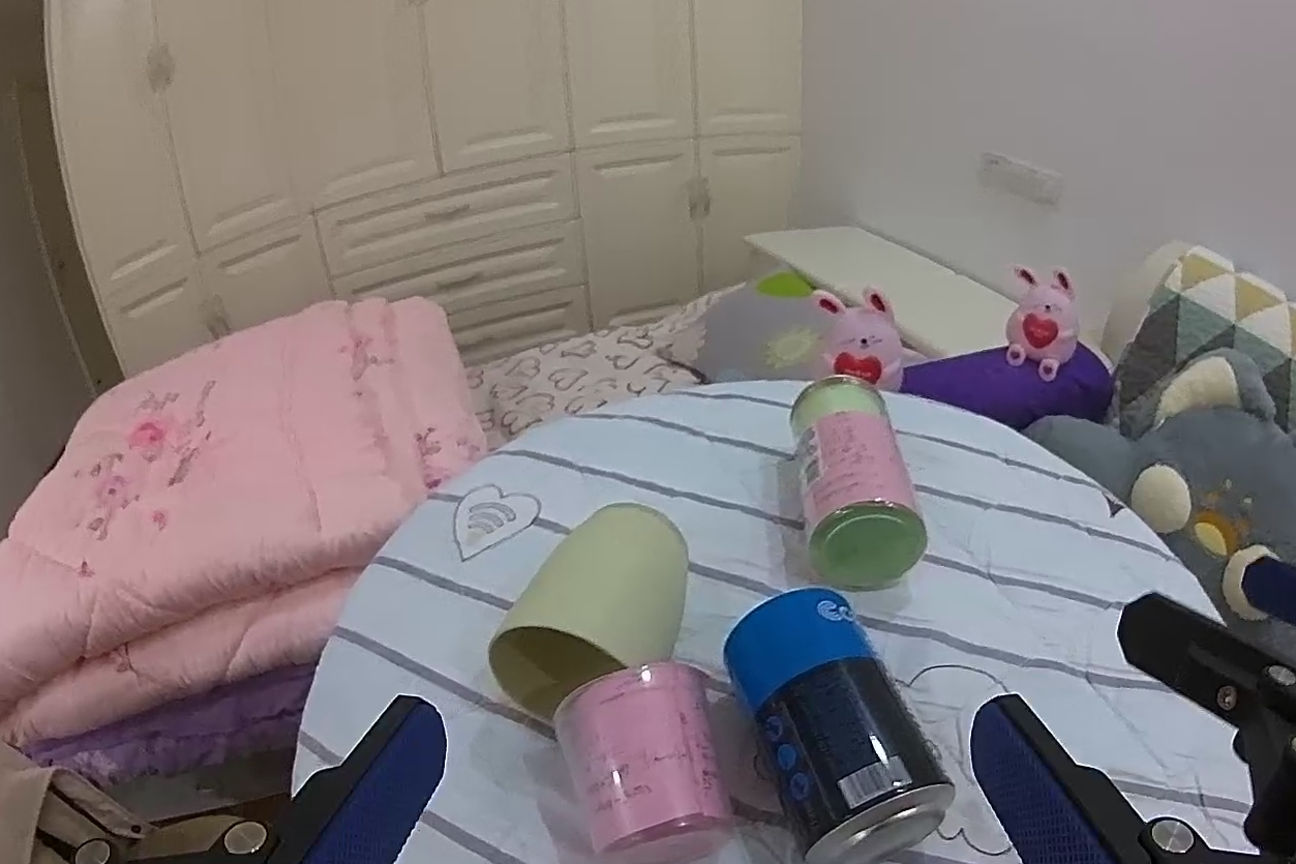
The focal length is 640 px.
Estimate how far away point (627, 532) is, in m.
0.309
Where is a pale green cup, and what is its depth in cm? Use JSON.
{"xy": [600, 609], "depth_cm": 26.4}
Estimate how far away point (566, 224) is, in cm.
179.0
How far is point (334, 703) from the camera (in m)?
0.300
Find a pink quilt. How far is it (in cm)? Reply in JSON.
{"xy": [209, 515], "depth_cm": 66.0}
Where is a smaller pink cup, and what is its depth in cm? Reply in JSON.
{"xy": [634, 731], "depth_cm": 22.9}
